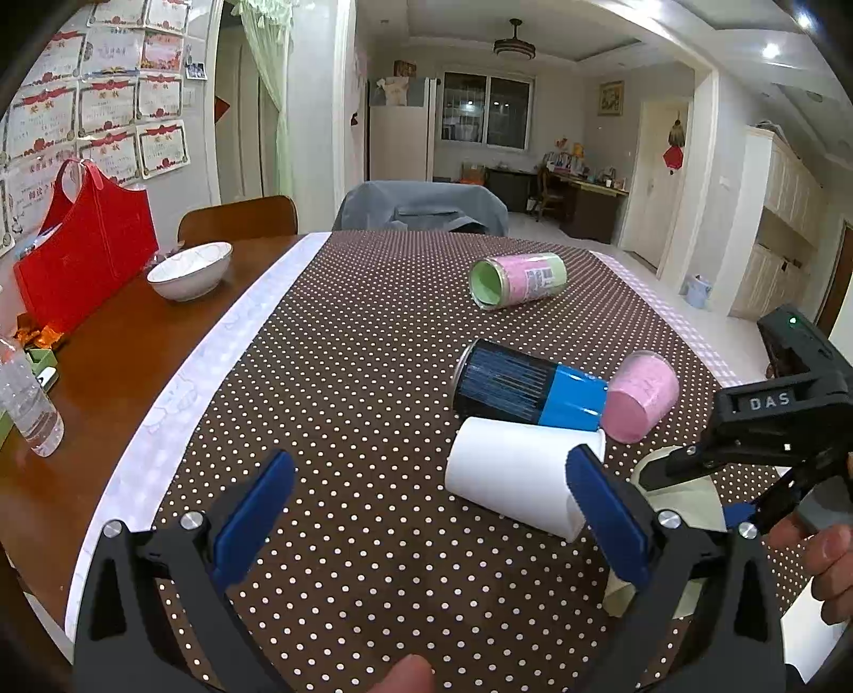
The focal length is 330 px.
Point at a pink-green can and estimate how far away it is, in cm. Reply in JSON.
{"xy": [517, 280], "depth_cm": 39.4}
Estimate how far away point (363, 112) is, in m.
2.71
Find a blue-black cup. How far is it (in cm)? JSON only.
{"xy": [528, 384], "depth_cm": 22.4}
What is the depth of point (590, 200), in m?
3.10
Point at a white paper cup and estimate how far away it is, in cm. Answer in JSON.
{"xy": [517, 491], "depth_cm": 17.2}
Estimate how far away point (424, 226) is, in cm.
89.8
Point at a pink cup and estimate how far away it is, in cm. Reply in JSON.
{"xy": [640, 395], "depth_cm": 22.5}
